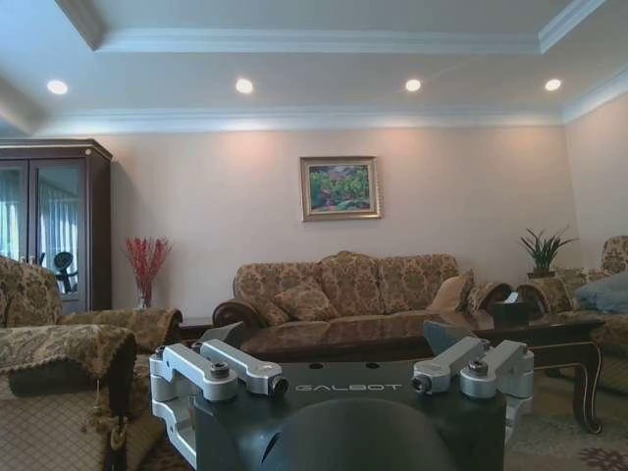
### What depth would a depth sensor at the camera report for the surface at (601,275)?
2.53 m

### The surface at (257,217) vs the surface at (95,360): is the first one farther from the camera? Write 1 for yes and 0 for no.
1

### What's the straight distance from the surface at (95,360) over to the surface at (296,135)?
3.07 m

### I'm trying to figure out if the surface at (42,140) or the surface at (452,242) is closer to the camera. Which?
the surface at (42,140)

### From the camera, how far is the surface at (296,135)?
3.88 m

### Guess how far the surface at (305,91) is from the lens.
3.56 m

